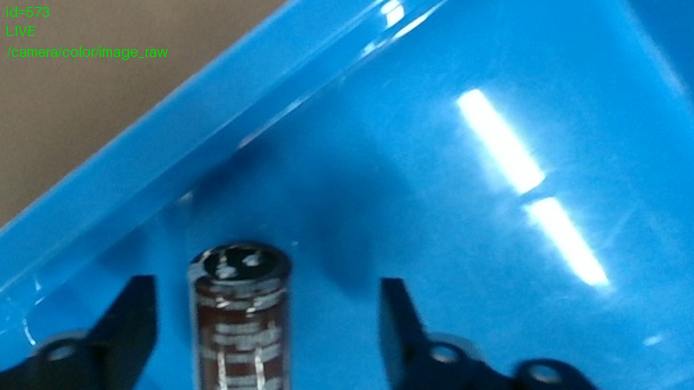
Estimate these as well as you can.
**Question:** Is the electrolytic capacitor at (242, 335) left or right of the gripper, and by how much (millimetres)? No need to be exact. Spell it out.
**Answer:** four millimetres left

